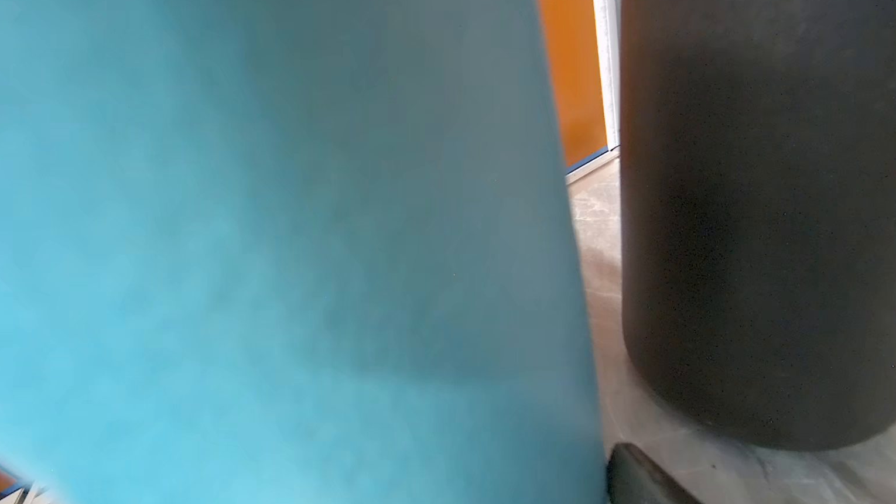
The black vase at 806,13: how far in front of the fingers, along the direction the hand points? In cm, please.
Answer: 3.8 cm
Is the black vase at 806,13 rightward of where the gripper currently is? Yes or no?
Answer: Yes
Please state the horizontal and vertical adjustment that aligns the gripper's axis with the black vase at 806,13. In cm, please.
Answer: 8.7 cm to the right; 9.1 cm up
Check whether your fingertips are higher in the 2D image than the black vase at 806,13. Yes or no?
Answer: No
